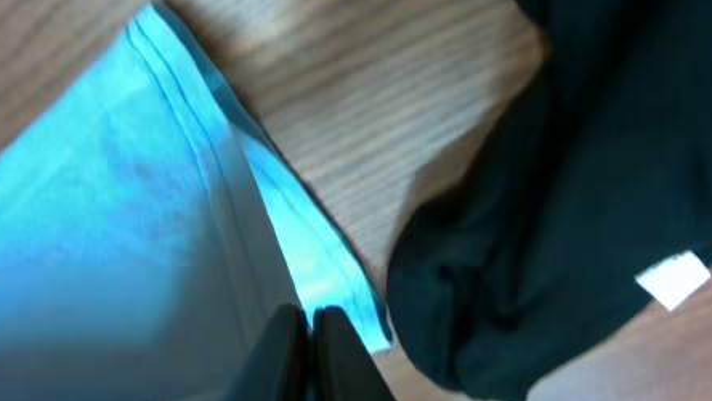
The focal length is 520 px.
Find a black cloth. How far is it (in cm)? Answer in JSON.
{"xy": [653, 154], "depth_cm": 17.0}
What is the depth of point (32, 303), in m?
0.267
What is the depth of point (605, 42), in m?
0.174
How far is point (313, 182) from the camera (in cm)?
24.0
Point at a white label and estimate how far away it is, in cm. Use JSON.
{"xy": [677, 275], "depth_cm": 24.1}
